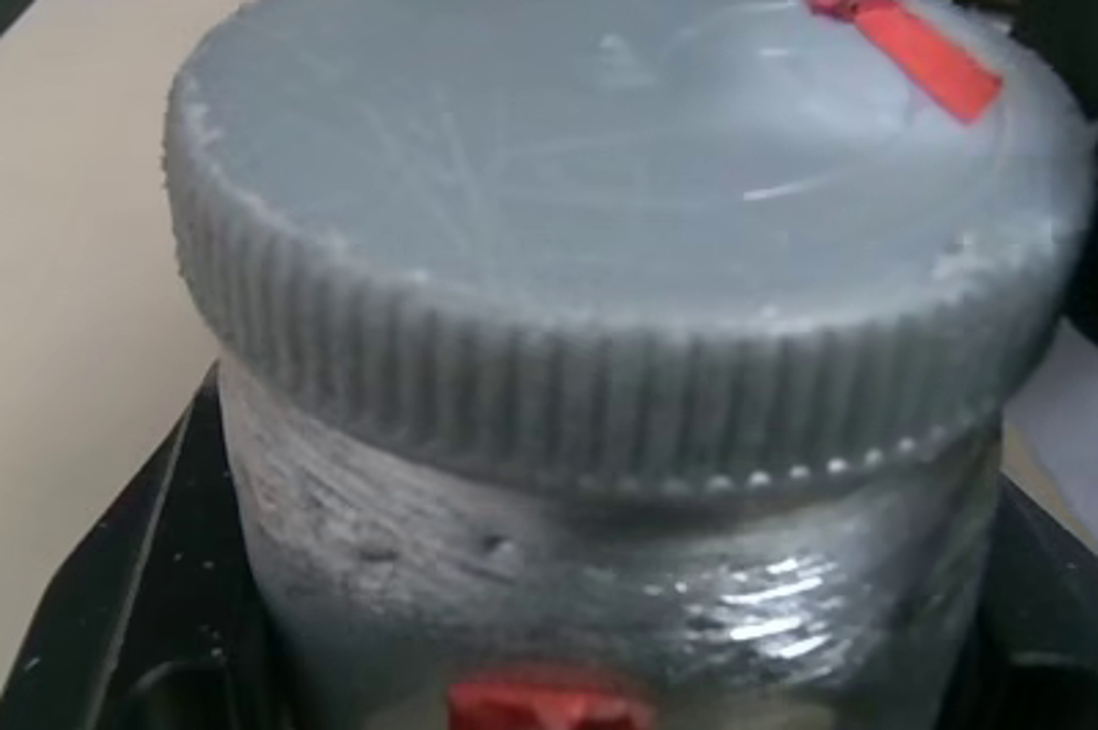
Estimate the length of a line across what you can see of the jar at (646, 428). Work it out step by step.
Real size ~ 4.0 cm
Edges: (228, 440), (997, 419)
Size in pixels = sqrt((997 - 228)**2 + (440 - 419)**2) = 769 px
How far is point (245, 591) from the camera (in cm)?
6.4
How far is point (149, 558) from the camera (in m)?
0.07
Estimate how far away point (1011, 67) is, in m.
0.06
